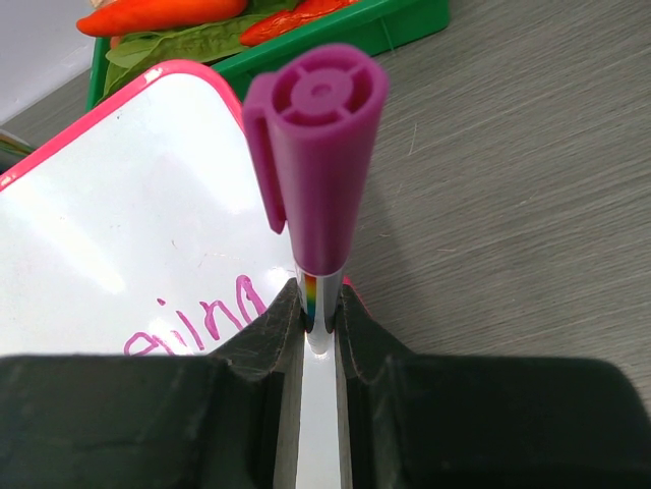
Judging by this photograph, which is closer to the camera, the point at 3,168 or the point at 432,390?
the point at 432,390

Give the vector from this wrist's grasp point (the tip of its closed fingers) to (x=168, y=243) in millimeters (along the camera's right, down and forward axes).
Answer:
(-71, -18, 35)

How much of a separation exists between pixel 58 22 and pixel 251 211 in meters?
0.529

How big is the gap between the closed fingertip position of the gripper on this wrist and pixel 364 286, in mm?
149

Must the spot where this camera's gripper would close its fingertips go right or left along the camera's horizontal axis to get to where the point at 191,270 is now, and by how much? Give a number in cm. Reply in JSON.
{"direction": "left", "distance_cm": 6.1}

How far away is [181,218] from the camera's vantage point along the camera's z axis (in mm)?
182

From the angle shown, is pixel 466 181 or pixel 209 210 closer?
pixel 209 210

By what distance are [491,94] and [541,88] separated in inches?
1.32

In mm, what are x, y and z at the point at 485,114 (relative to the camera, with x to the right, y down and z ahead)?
(118, -96, 296)

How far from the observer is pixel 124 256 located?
0.186m

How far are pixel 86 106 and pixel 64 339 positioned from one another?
0.979ft

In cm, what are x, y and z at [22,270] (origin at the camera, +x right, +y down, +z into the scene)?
(-14.7, 1.3, 19.0)

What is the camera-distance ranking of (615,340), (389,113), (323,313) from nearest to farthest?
(323,313) → (615,340) → (389,113)

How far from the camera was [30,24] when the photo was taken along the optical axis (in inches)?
19.87

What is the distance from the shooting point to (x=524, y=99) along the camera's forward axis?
28.7 cm

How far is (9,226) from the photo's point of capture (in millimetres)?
187

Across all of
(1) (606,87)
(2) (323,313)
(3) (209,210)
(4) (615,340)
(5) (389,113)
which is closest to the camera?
(2) (323,313)

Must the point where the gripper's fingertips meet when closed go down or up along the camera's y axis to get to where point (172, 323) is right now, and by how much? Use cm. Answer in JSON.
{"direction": "down", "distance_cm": 2.0}

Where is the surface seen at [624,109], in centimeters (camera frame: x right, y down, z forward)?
(19.5, -8.8, 25.9)

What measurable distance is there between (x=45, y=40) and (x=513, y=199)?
2.015 ft

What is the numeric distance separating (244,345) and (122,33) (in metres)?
0.397

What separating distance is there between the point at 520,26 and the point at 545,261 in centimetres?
18.6

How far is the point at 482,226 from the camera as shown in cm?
27.3

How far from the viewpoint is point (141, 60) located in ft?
1.198

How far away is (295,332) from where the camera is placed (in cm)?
10.0

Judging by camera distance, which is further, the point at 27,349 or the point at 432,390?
the point at 27,349

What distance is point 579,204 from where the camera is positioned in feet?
0.833
